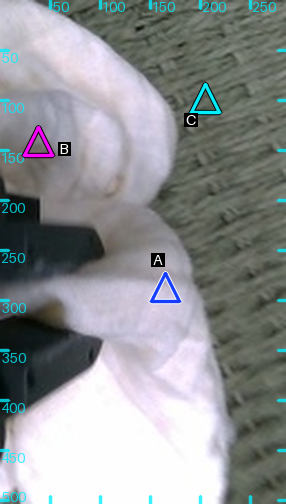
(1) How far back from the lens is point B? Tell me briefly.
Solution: That's 124 millimeters.
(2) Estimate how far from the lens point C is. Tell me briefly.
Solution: 165 millimeters, roughly.
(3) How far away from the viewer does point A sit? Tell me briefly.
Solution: That's 101 millimeters.
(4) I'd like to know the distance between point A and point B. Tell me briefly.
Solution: It's about 53 millimeters.
